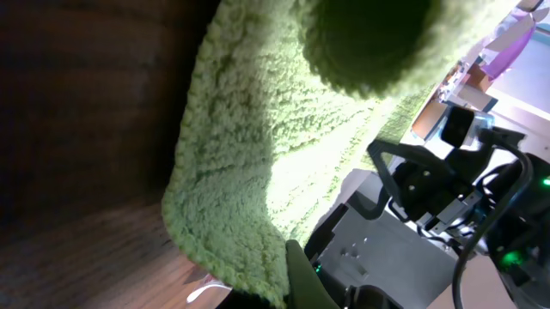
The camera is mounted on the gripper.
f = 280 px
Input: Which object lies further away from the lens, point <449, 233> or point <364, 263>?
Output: point <364, 263>
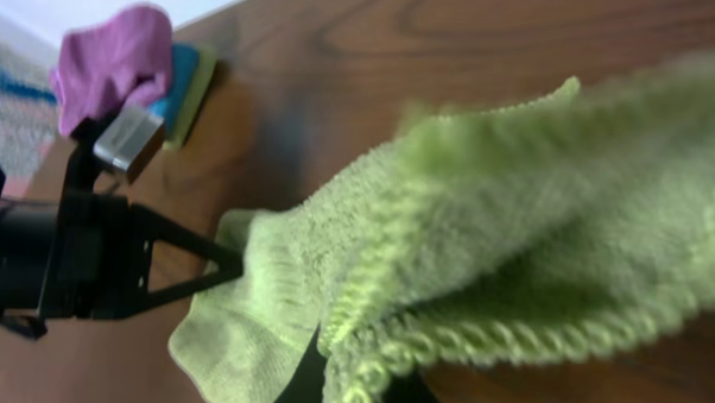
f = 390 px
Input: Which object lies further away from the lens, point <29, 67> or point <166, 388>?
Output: point <29, 67>
